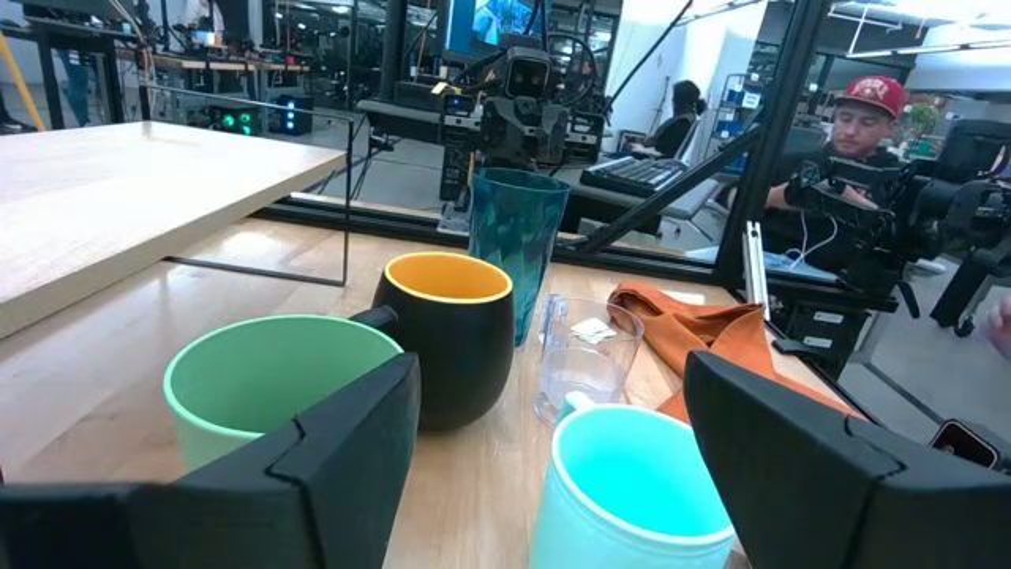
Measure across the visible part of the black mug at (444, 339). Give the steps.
Physical size ≈ 12.7 cm
Opposite edges: (441, 253), (448, 428)
Size in pixels = √((448 − 441)² + (428 − 253)²) = 175 px
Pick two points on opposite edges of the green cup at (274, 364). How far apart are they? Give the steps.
Physical size ≈ 8.1 cm
Opposite edges: (175, 415), (358, 323)
Size in pixels = √((358 − 175)² + (415 − 323)²) = 205 px
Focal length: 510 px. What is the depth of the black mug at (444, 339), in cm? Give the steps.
Distance = focal length × physical size / size in pixels = 510 × 12.7 / 175 = 37.0 cm
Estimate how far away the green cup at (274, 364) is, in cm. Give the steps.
Distance = focal length × physical size / size in pixels = 510 × 8.1 / 205 = 20.2 cm
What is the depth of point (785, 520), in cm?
7.5
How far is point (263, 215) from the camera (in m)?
0.735
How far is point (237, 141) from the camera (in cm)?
47.0
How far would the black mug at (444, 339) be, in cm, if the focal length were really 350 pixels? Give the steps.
Distance = focal length × physical size / size in pixels = 350 × 12.7 / 175 = 25.4 cm
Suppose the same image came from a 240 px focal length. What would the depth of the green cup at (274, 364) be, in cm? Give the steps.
Distance = focal length × physical size / size in pixels = 240 × 8.1 / 205 = 9.5 cm
